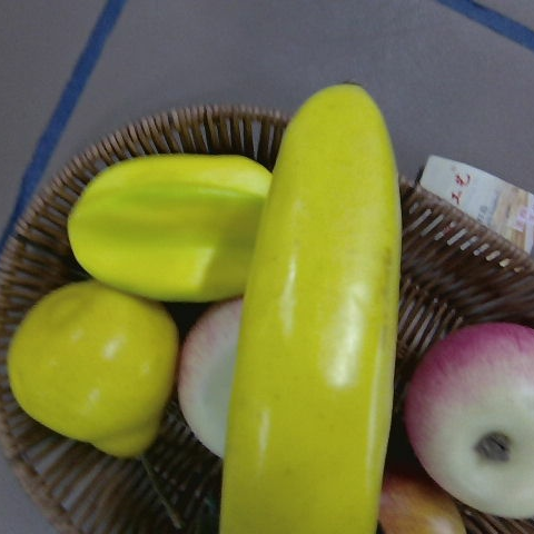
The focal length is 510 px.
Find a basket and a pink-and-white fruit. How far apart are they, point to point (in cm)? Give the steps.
Basket: pixel (464, 275), depth ≈ 25.7 cm
Pink-and-white fruit: pixel (209, 347), depth ≈ 21.9 cm
Offset across the image ≈ 12.9 cm
Depth offset = 25.7 - 21.9 = 3.8 cm
Straight-line distance = √(offset across the image² + depth offset²) = √(12.9² + 3.8²) = 13.4 cm
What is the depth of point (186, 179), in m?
0.215
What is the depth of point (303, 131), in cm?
14.8
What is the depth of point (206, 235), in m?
0.215
